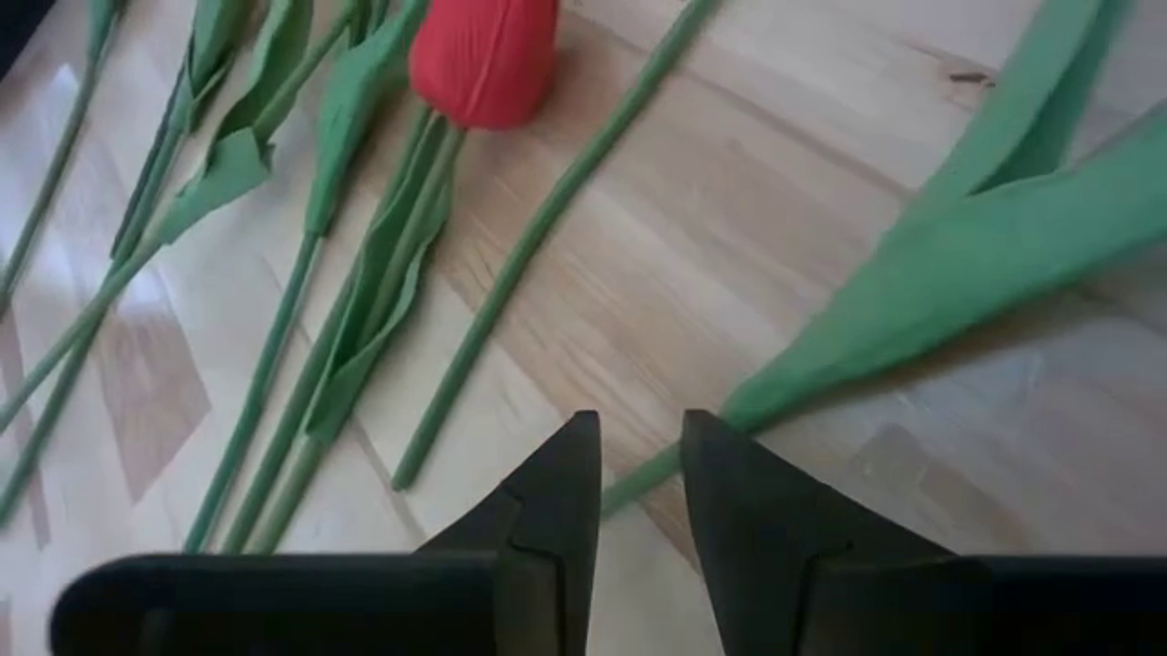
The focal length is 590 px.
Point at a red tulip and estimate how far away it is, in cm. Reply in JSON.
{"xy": [484, 44], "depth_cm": 13.5}
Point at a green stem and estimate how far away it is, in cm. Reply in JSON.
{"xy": [642, 93], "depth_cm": 14.2}
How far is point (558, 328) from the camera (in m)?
0.136
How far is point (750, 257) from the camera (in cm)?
11.9
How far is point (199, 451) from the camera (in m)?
0.187
